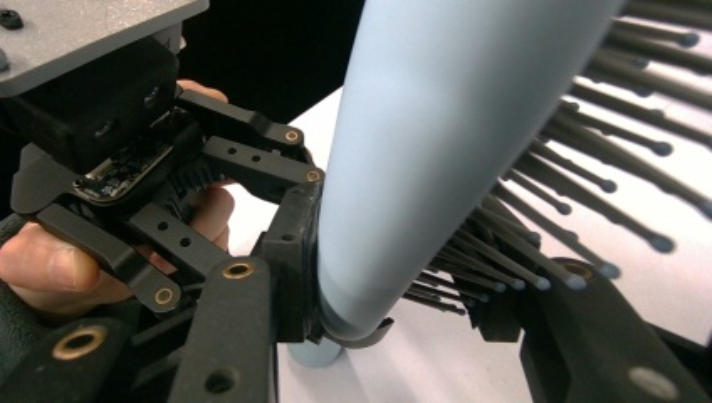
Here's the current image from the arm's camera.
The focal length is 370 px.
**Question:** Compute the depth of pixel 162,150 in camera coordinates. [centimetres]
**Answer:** 13.2 cm.

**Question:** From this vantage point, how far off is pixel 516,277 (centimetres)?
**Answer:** 7.4 cm.

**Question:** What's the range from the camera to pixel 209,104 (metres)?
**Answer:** 0.151 m.

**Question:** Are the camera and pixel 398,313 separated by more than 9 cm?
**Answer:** Yes.

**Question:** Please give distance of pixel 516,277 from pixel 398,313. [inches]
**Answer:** 5.3 in.

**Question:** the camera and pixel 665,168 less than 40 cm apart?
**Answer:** Yes.

